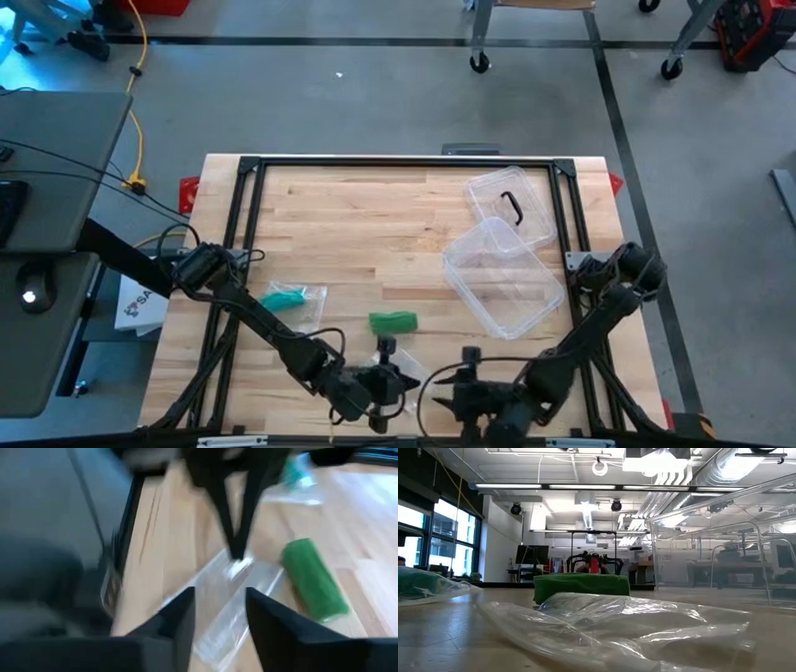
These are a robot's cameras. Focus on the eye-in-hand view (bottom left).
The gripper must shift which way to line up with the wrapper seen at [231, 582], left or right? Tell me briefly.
Right for the wrapper seen at [231, 582].
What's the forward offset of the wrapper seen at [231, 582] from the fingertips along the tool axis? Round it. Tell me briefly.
16 cm from the fingertips.
